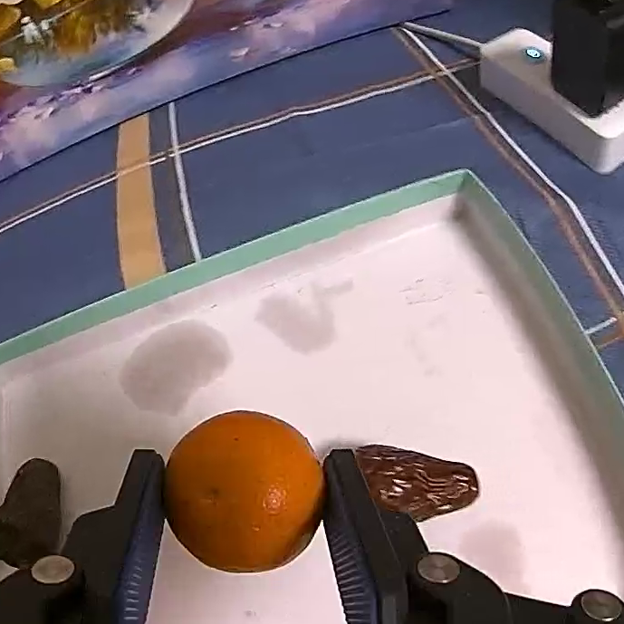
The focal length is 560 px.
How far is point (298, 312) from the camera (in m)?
0.271
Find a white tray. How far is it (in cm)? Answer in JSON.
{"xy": [408, 319], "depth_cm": 25.0}
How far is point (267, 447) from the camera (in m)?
0.109
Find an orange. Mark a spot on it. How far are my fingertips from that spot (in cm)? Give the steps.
Where the fingertips would meet: at (241, 474), depth ≈ 12.9 cm
Orange: at (242, 478), depth ≈ 10.5 cm
Forward = object depth − fingertip depth = 10.5 − 12.9 = -2.4 cm
Right of the fingertips ≈ 0.0 cm
Down from the fingertips ≈ -0.6 cm
Distance = √(forward² + right² + down²) = √((-2.4)² + 0.0² + (-0.6)²) = 2.5 cm
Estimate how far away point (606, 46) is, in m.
0.206
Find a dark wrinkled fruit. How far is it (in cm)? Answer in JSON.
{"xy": [25, 523], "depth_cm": 22.0}
